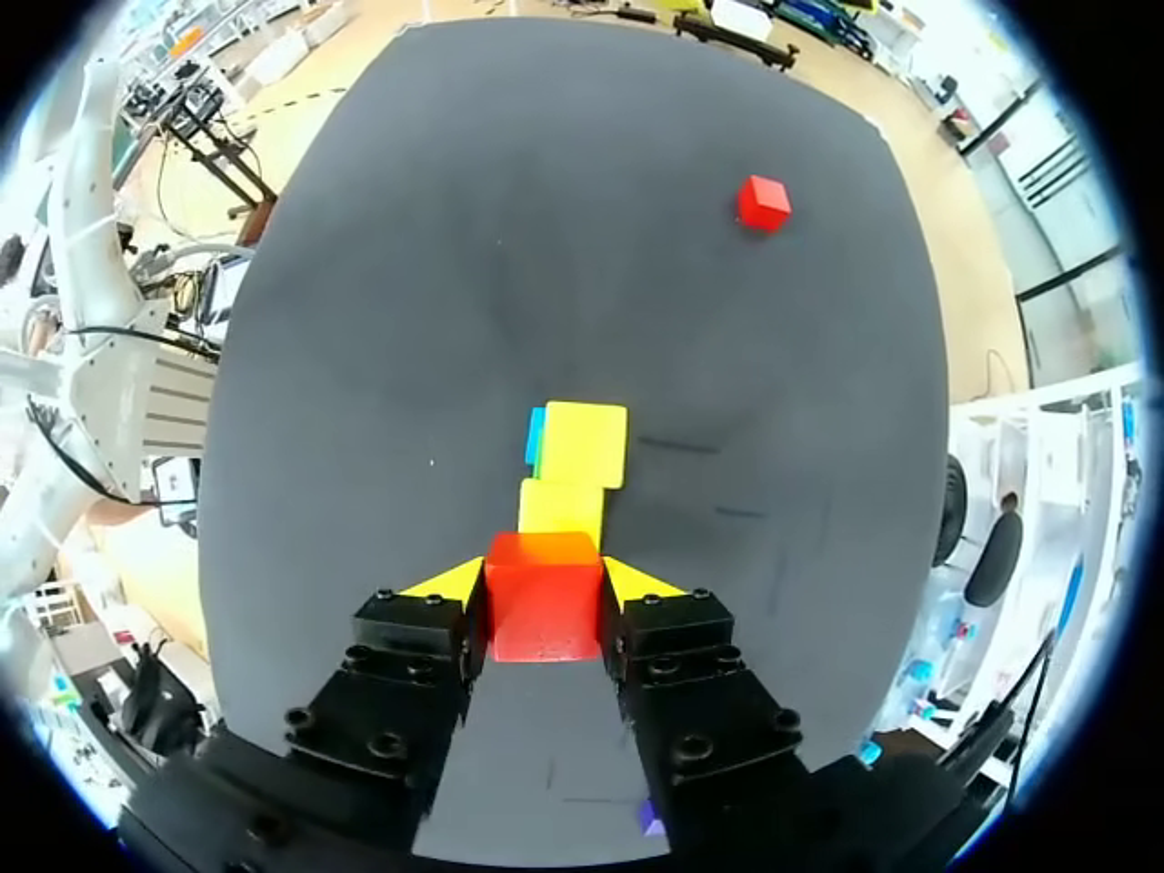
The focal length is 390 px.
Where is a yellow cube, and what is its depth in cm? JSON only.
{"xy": [584, 437], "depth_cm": 13.8}
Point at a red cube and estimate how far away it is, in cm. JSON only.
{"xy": [766, 208], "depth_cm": 21.6}
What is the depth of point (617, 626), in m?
0.075
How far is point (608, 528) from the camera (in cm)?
22.1
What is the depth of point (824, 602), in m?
0.215
